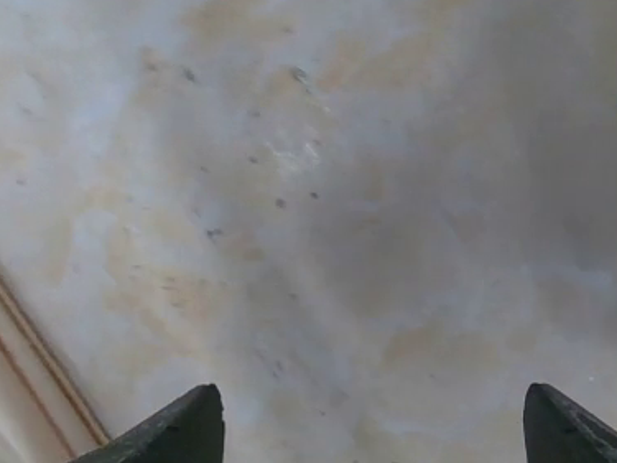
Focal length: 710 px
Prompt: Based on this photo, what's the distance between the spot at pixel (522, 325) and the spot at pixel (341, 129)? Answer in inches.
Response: 2.4 inches

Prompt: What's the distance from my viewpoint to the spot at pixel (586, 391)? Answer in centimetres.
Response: 16.1 centimetres

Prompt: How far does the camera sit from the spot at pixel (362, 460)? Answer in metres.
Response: 0.202 metres

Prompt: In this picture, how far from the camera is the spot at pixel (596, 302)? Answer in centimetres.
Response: 15.2 centimetres

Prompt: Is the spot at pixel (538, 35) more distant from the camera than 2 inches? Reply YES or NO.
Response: YES

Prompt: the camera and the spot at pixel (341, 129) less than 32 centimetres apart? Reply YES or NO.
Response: YES

